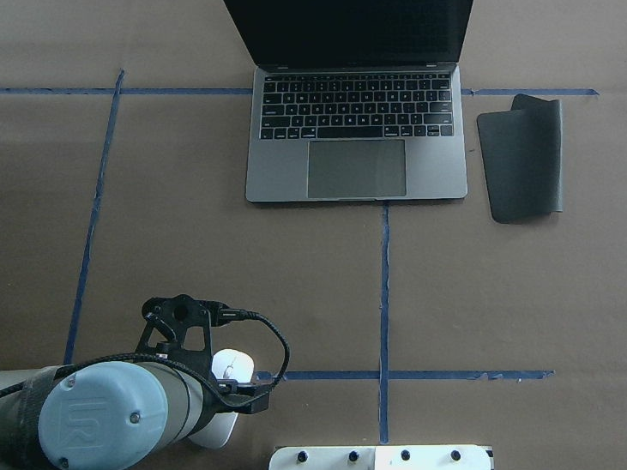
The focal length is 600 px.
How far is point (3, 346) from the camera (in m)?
0.760
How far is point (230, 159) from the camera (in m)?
0.858
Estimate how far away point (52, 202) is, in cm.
82.7
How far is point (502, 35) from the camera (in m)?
0.935
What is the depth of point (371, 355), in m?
0.765
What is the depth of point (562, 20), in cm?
94.4
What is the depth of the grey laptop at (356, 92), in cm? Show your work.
Edge pixels: (251, 92), (461, 92)
True size: about 31.1 cm
Size in pixels = 461 - 251 = 210 px
Distance = focal length * true size / size in pixels = 600 * 31.1 / 210 = 88.9 cm
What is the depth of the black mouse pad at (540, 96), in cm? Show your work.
Edge pixels: (518, 94), (562, 99)
True size: about 6.4 cm
Size in pixels = sqrt((562 - 518)^2 + (99 - 94)^2) = 44 px
Distance = focal length * true size / size in pixels = 600 * 6.4 / 44 = 87.3 cm
